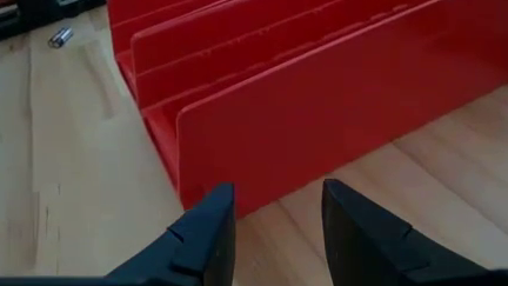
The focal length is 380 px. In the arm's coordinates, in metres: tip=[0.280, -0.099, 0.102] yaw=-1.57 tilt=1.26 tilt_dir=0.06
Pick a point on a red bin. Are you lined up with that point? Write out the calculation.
Red bin: at (326, 71)
Where the gripper would land if lowered vertically: below the image
Offset right in the image ≈ 0.034 m
Offset up in the image ≈ 0.103 m
Image right, in the arm's axes = (cos(yaw), sin(yaw)) = (cos(-1.57), sin(-1.57)) = (0.001, -1.000)
Image up, in the arm's axes = (-sin(yaw), cos(yaw)) = (1.000, 0.001)
Move = offset right × image right + offset up × image up = 0.034 × (0.001, -1.000) + 0.103 × (1.000, 0.001) = (0.103, -0.034) m
Goal = tip + move = (0.280, -0.099) + (0.103, -0.034) = (0.383, -0.133) m
Length of the move = √(0.103² + (-0.034)²) = 0.108 m
Lined up (within 0.02 m)? 0.108 ≥ 0.02, so no
